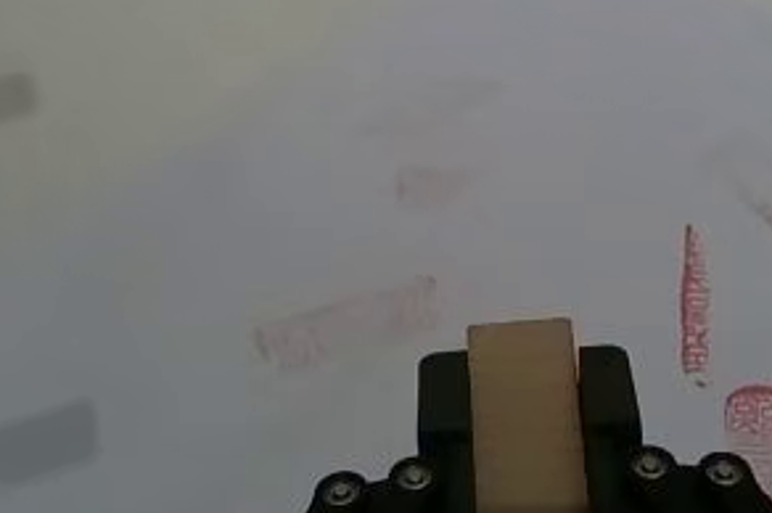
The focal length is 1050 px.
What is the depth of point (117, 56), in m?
0.263
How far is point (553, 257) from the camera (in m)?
0.245
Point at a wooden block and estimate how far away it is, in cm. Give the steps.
Pixel: (527, 419)
Edge pixels: (474, 461), (583, 455)
Apparent span = sqrt((583 - 474)**2 + (461 - 455)**2) = 109 px
Physical span ~ 1.7 cm
Distance = focal length * physical span / apparent span = 1050 * 1.7 / 109 = 16.4 cm
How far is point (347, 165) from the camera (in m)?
0.253
